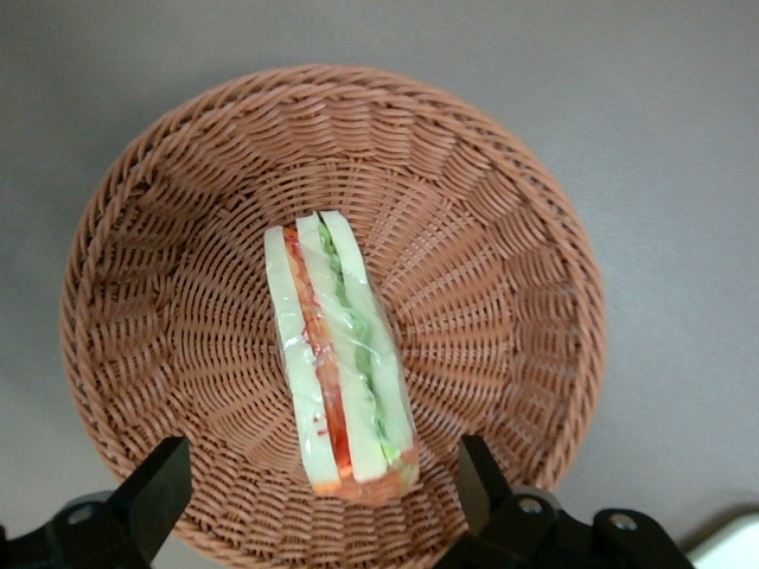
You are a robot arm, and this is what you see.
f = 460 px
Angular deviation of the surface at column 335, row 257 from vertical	37°
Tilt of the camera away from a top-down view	12°
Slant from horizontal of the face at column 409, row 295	3°
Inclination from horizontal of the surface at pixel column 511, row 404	60°
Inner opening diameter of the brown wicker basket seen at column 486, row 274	26.7 cm
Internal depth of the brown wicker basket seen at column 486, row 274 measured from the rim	4.4 cm
